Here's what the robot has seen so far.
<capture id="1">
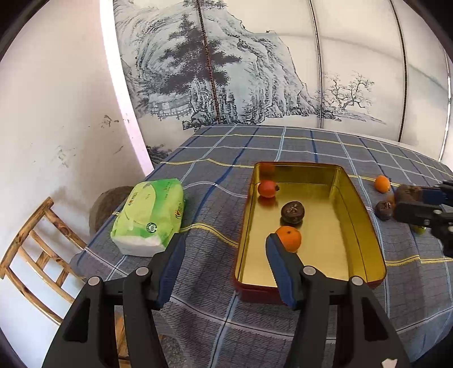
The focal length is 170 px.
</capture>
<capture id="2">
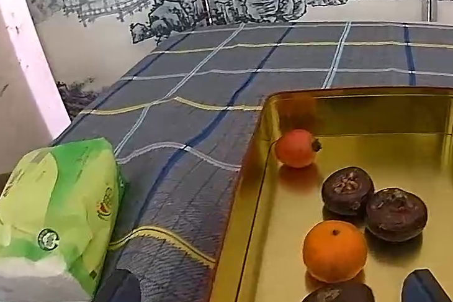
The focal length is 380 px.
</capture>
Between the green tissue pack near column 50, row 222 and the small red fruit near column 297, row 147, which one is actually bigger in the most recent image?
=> The green tissue pack
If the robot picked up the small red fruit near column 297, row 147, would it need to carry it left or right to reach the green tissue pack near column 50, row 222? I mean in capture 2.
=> Left
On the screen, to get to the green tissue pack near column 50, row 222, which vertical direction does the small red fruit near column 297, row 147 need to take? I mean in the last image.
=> Down
